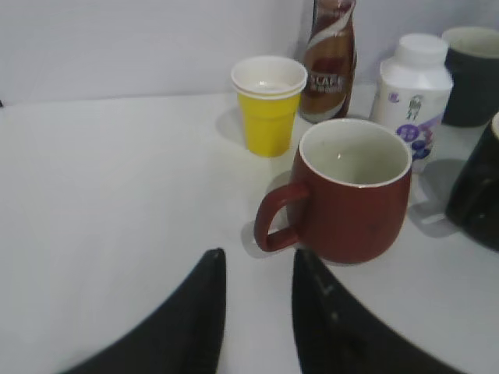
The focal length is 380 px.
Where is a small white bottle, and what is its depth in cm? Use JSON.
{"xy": [411, 93], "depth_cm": 31.9}
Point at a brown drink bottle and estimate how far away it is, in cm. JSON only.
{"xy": [329, 58], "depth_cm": 39.0}
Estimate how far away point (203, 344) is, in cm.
7.8
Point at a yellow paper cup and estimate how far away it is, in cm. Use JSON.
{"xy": [268, 104], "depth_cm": 34.5}
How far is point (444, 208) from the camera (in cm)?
33.6
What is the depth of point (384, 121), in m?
0.34
